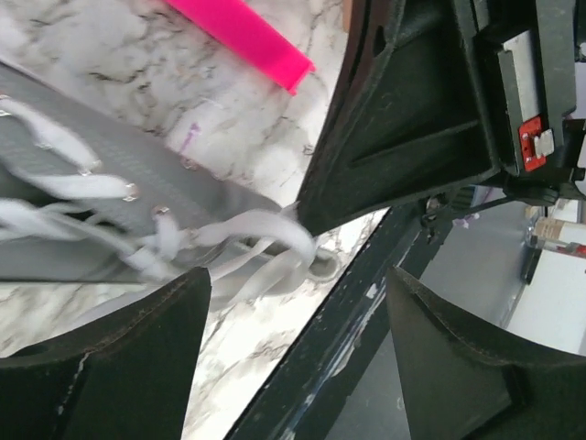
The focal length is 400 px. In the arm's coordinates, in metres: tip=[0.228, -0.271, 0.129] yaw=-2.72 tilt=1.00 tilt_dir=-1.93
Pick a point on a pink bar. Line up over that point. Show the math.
Pink bar: pixel (227, 18)
Where the gripper would land: (216, 248)
Offset right in the picture ≈ 0.043 m
Offset up in the picture ≈ 0.112 m
Picture right, in the arm's axes = (cos(yaw), sin(yaw)) = (cos(-2.72), sin(-2.72)) = (-0.912, -0.409)
Picture up, in the arm's axes = (-sin(yaw), cos(yaw)) = (0.409, -0.912)
Move = offset right × picture right + offset up × picture up = 0.043 × (-0.912, -0.409) + 0.112 × (0.409, -0.912) = (0.007, -0.120) m
New position = tip + move = (0.228, -0.271) + (0.007, -0.120) = (0.235, -0.391) m
Length of the move = √(0.007² + (-0.120)²) = 0.120 m
Lined up to begin with (within 0.02 m)? 0.120 ≥ 0.02, so no
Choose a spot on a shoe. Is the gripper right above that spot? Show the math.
Shoe: pixel (65, 202)
Where the gripper would land: (216, 248)
Offset right in the picture ≈ -0.054 m
Offset up in the picture ≈ 0.026 m
Picture right, in the arm's axes = (cos(yaw), sin(yaw)) = (cos(-2.72), sin(-2.72)) = (-0.912, -0.409)
Picture up, in the arm's axes = (-sin(yaw), cos(yaw)) = (0.409, -0.912)
Move = offset right × picture right + offset up × picture up = -0.054 × (-0.912, -0.409) + 0.026 × (0.409, -0.912) = (0.060, -0.002) m
New position = tip + move = (0.228, -0.271) + (0.060, -0.002) = (0.288, -0.273) m
Length of the move = √(0.060² + (-0.002)²) = 0.060 m
Lined up (within 0.02 m)? 0.060 ≥ 0.02, so no
